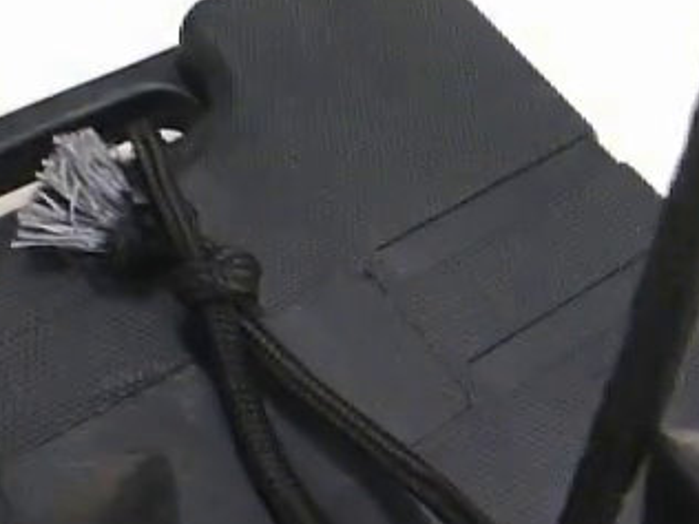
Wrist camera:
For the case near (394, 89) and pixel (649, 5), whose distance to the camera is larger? Pixel (649, 5)
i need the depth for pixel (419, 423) 248 millimetres
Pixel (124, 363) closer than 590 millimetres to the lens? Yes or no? Yes
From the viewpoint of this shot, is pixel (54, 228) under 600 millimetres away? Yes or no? Yes
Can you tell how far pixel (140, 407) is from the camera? 244 millimetres
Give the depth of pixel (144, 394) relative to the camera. 246 millimetres
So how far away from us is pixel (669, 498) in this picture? 101 millimetres
